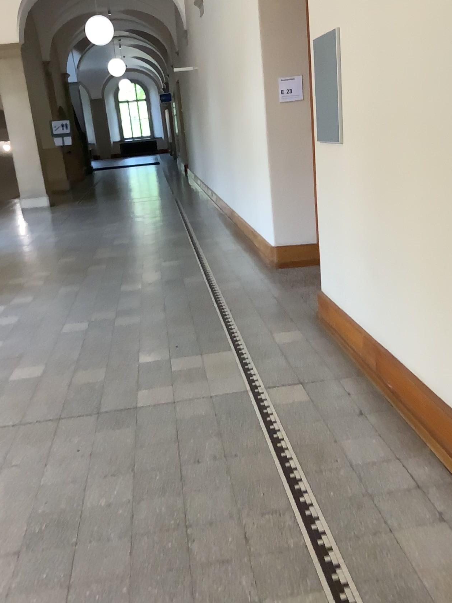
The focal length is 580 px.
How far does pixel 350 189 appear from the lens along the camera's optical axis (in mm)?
3147

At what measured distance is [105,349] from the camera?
12.9ft

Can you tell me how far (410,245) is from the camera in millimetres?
2480

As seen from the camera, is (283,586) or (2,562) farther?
(2,562)

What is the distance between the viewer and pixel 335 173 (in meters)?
3.38

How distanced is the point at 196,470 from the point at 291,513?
1.61 feet

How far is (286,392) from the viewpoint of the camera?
309 cm

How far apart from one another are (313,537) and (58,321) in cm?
309

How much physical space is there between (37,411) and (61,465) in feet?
2.01

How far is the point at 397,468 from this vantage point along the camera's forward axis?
2361 millimetres

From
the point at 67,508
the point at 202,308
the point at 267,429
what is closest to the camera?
the point at 67,508

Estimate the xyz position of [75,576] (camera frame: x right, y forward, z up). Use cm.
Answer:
(-50, 195, -92)

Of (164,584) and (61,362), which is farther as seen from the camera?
(61,362)

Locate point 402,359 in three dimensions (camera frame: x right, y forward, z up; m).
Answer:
(0.84, 2.76, -0.28)

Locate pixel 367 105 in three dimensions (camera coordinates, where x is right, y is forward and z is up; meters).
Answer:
(0.68, 2.73, 0.94)

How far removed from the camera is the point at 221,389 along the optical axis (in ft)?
10.5

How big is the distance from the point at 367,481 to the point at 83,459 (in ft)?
4.07

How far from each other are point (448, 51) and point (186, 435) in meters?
1.94

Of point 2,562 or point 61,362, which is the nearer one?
point 2,562

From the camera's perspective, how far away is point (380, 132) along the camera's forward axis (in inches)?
103

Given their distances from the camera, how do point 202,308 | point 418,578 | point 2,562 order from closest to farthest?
point 418,578 → point 2,562 → point 202,308

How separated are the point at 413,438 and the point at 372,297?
0.78m

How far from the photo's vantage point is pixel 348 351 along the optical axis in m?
3.41
